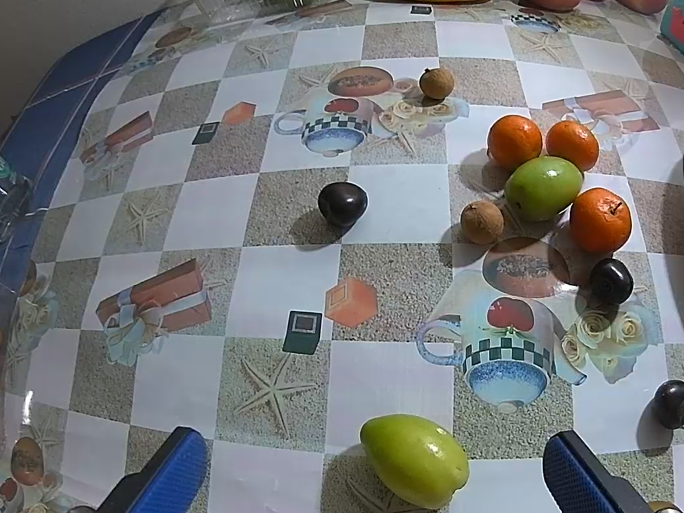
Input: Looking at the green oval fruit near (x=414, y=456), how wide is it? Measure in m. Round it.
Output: Best guess: 0.04 metres.
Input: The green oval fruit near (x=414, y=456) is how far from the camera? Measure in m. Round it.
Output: 0.17 metres.
